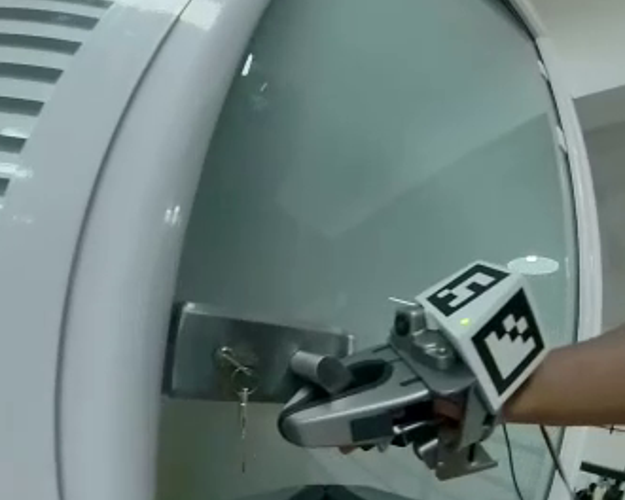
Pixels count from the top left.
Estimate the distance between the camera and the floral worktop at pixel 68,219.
Not in this picture
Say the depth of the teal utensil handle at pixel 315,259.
Not in the image
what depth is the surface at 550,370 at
17.2 cm
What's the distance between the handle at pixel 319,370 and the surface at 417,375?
7.0 cm
